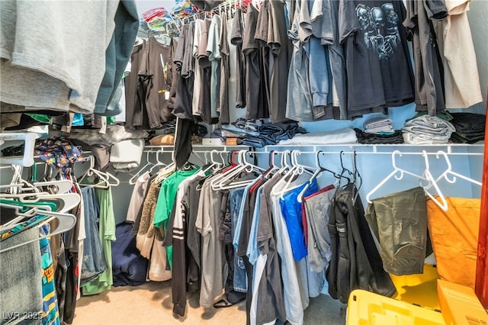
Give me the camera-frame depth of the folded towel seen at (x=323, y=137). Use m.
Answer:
1.61
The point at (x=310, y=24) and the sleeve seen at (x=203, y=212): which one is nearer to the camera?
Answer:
point at (x=310, y=24)
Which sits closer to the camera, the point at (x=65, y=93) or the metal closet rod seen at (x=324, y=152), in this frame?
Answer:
point at (x=65, y=93)
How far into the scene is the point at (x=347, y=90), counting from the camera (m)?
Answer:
1.33
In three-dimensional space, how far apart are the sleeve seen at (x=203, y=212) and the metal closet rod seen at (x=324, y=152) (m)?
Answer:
0.79
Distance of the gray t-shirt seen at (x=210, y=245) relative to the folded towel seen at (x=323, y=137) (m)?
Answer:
0.92
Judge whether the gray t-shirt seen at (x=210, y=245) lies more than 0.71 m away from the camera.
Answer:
Yes
